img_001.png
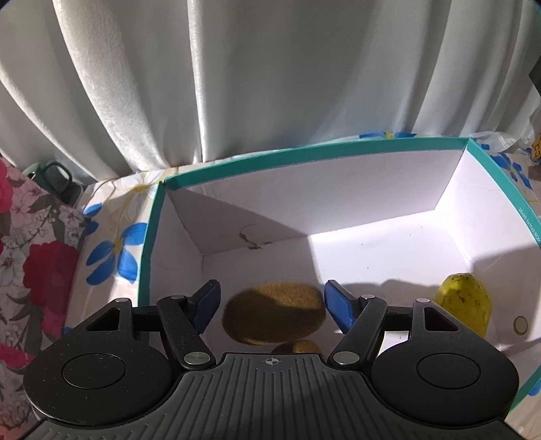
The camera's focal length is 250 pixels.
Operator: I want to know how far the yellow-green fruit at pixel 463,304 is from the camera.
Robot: approx. 142 millimeters
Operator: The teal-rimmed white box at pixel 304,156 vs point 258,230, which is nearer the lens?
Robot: the teal-rimmed white box at pixel 304,156
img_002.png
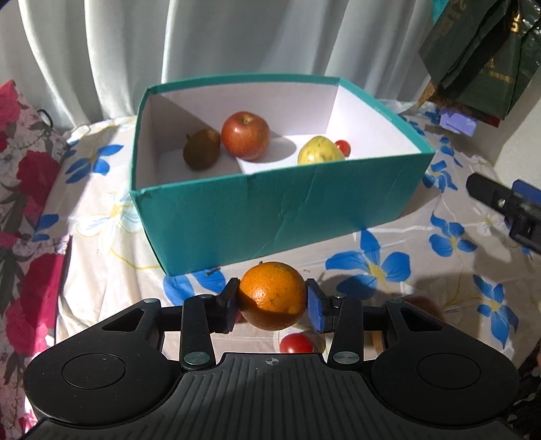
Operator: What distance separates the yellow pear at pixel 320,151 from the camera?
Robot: approx. 279 millimeters
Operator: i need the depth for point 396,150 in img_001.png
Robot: approx. 185 millimeters
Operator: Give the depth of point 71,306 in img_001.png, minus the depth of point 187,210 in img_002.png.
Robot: 57 millimeters
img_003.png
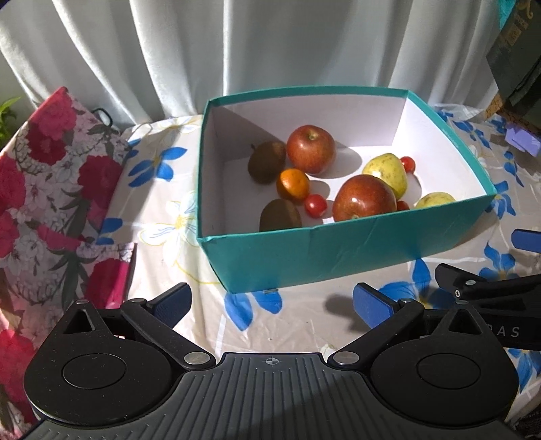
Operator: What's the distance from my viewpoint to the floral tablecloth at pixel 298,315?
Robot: approx. 238 millimeters
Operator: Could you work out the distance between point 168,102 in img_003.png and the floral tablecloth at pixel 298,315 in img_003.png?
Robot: approx. 431 millimeters
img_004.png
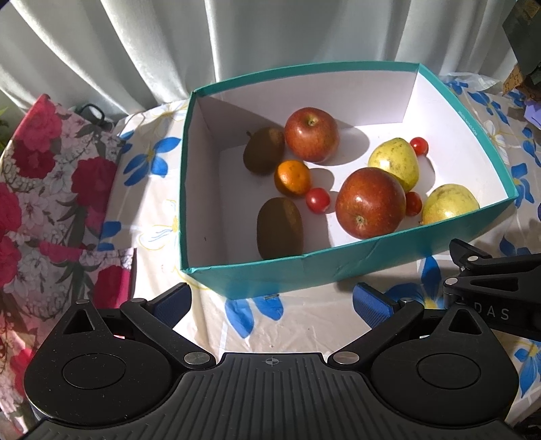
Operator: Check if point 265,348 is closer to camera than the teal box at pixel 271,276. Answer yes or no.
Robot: no
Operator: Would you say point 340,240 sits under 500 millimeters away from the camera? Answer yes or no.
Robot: yes
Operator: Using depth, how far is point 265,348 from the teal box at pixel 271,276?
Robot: approx. 95 millimeters
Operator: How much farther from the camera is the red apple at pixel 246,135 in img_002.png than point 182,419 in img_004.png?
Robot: 261 millimeters
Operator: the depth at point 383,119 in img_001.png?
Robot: approx. 346 millimeters
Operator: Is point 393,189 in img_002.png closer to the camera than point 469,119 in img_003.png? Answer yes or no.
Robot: yes
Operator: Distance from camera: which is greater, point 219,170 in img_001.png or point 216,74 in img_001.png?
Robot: point 216,74 in img_001.png
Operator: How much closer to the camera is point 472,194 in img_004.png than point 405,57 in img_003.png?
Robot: 171 millimeters
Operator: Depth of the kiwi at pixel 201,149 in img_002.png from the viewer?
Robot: approx. 303 millimeters
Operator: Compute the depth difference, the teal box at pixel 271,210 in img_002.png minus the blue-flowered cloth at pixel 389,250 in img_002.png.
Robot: approx. -75 millimeters
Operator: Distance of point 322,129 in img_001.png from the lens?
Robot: approx. 352 millimeters
